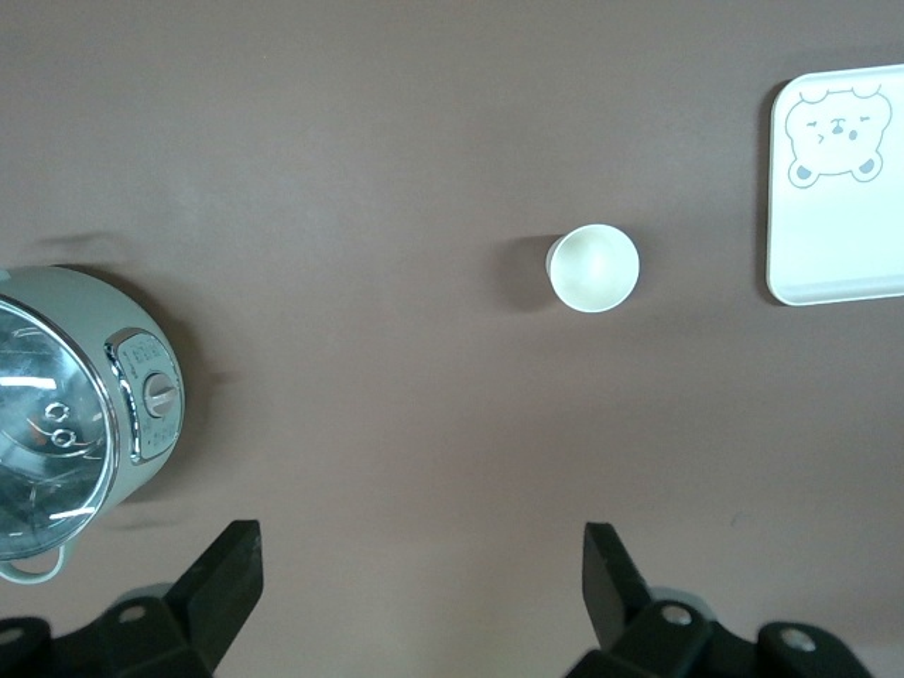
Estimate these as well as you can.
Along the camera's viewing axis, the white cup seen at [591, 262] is 0.50 m out.
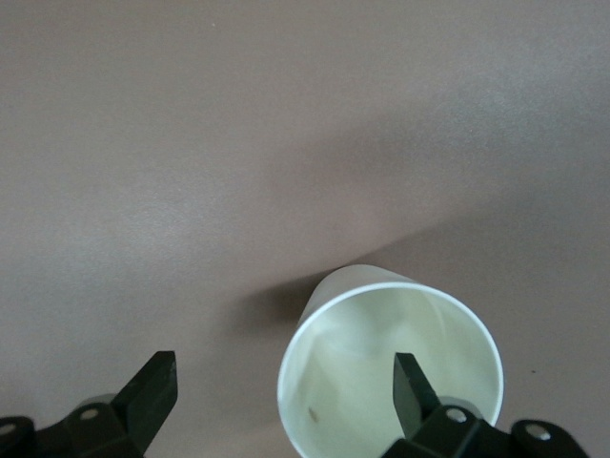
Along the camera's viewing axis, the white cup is 0.21 m out.
